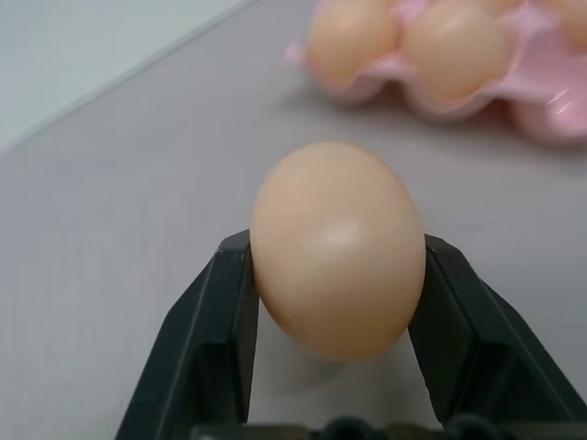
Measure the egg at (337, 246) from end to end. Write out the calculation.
Physical size: about 4.8 cm
Opposite edges: (337, 143), (337, 359)
Apparent size = 359 - 143 = 216 px
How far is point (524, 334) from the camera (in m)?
0.064
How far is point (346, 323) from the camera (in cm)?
7.0
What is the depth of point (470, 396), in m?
0.066
